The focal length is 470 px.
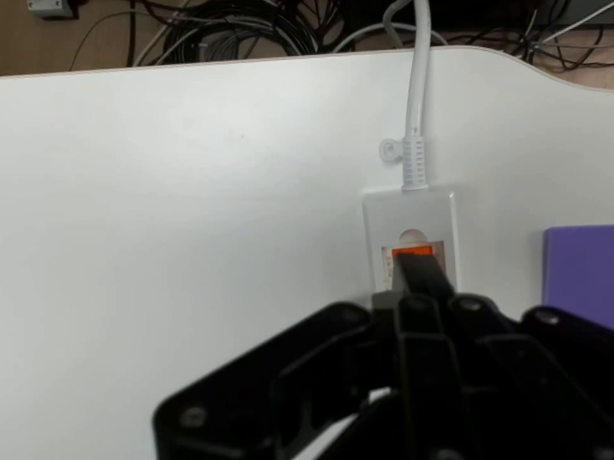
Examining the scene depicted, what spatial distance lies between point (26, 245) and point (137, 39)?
2.746 feet

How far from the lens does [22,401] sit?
0.336 m

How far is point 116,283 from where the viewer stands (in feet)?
1.022

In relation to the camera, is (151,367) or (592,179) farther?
(151,367)

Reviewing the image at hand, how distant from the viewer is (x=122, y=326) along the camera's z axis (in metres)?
0.316

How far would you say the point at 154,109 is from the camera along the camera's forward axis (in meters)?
0.288

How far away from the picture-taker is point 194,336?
1.019 feet

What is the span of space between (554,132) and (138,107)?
0.803 ft

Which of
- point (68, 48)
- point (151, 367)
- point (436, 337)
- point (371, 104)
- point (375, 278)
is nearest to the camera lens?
point (436, 337)

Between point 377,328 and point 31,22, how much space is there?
119.8 cm

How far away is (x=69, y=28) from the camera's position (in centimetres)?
103.4

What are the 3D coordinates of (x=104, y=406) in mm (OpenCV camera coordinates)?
(-138, 121, 328)

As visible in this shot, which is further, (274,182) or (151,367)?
(151,367)

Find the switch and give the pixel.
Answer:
(414, 246)

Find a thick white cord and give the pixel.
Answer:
[418, 83]

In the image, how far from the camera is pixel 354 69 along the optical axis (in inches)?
10.60

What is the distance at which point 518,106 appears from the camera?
0.261 meters

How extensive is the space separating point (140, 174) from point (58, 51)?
934mm

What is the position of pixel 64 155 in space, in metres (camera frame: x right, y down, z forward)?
(-0.150, -0.046, 0.301)
